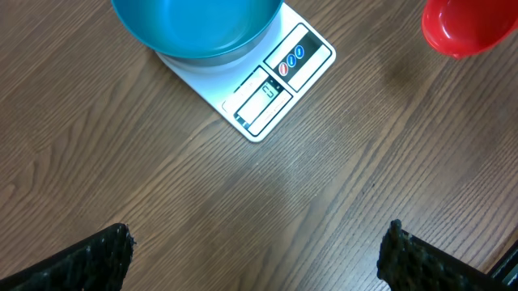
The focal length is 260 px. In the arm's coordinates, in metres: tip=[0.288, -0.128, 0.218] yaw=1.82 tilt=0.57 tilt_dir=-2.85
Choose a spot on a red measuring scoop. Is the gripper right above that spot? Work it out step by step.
Red measuring scoop: at (466, 24)
Going straight down, the gripper lands at: (263, 194)
Error right in the picture ≈ 0.173 m
Error up in the picture ≈ 0.151 m
Picture right, in the arm's axes = (cos(yaw), sin(yaw)) = (cos(1.82), sin(1.82)) = (-0.247, 0.969)
Picture up, in the arm's axes = (-sin(yaw), cos(yaw)) = (-0.969, -0.247)
Move = error right × picture right + error up × picture up = 0.173 × (-0.247, 0.969) + 0.151 × (-0.969, -0.247) = (-0.189, 0.130) m
Goal = tip + move = (0.288, -0.128) + (-0.189, 0.130) = (0.099, 0.002) m
Length of the move = √((-0.189)² + 0.130²) = 0.229 m
Lined up (within 0.02 m)? 0.229 ≥ 0.02, so no
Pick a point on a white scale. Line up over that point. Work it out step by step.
White scale: at (252, 88)
Going straight down, the gripper lands at: (263, 194)
Error right in the picture ≈ -0.013 m
Error up in the picture ≈ 0.124 m
Picture right, in the arm's axes = (cos(yaw), sin(yaw)) = (cos(1.82), sin(1.82)) = (-0.247, 0.969)
Picture up, in the arm's axes = (-sin(yaw), cos(yaw)) = (-0.969, -0.247)
Move = error right × picture right + error up × picture up = -0.013 × (-0.247, 0.969) + 0.124 × (-0.969, -0.247) = (-0.117, -0.043) m
Goal = tip + move = (0.288, -0.128) + (-0.117, -0.043) = (0.171, -0.171) m
Length of the move = √((-0.117)² + (-0.043)²) = 0.125 m
Already lined up (within 0.02 m)? 0.125 ≥ 0.02, so no
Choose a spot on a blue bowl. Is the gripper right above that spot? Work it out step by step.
Blue bowl: at (189, 28)
Going straight down, the gripper lands at: (263, 194)
Error right in the picture ≈ -0.086 m
Error up in the picture ≈ 0.190 m
Picture right, in the arm's axes = (cos(yaw), sin(yaw)) = (cos(1.82), sin(1.82)) = (-0.247, 0.969)
Picture up, in the arm's axes = (-sin(yaw), cos(yaw)) = (-0.969, -0.247)
Move = error right × picture right + error up × picture up = -0.086 × (-0.247, 0.969) + 0.190 × (-0.969, -0.247) = (-0.163, -0.130) m
Goal = tip + move = (0.288, -0.128) + (-0.163, -0.130) = (0.125, -0.258) m
Length of the move = √((-0.163)² + (-0.130)²) = 0.208 m
Lined up (within 0.02 m)? 0.208 ≥ 0.02, so no
